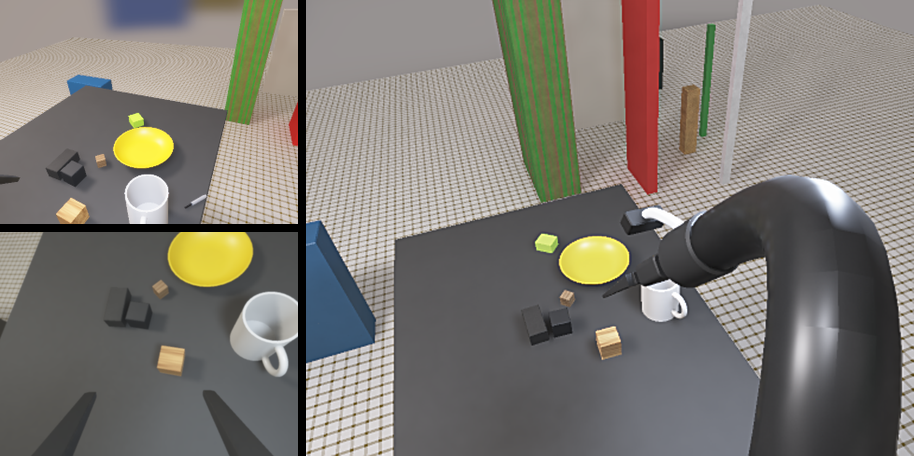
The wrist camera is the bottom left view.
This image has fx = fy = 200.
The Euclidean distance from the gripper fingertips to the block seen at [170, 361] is 207 mm.
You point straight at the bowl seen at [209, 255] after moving 131 mm right and 115 mm up.
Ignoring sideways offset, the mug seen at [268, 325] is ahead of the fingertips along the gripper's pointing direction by 233 mm.
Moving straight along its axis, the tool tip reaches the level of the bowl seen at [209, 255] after 352 mm.
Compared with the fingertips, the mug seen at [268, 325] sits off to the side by 210 mm right.
